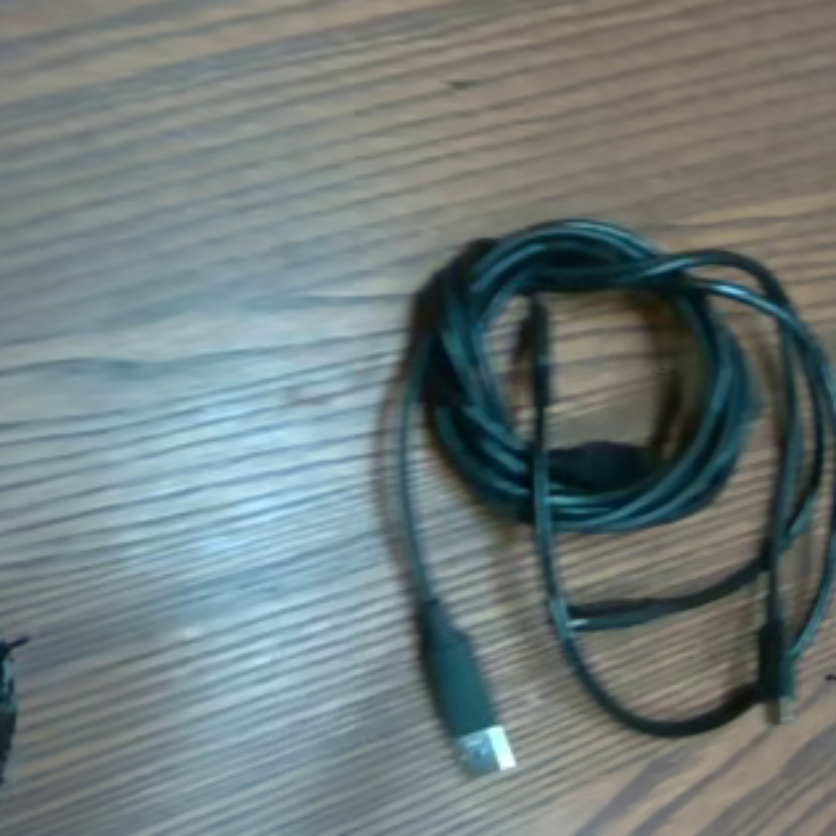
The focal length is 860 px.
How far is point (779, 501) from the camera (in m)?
0.293
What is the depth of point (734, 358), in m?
0.276
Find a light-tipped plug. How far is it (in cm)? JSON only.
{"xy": [459, 691], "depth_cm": 23.4}
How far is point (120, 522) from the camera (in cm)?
22.5
